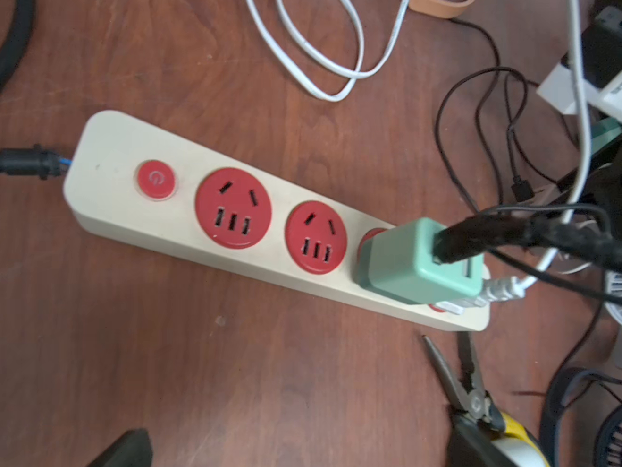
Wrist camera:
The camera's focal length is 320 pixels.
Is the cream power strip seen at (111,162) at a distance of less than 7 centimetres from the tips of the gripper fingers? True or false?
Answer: False
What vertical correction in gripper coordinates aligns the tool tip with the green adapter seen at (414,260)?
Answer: 2.7 centimetres up
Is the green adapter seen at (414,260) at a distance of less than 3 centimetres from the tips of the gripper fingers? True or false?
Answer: False
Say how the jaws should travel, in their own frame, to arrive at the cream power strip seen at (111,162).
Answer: 7.7 centimetres left; 6.2 centimetres up; 6.9 centimetres forward
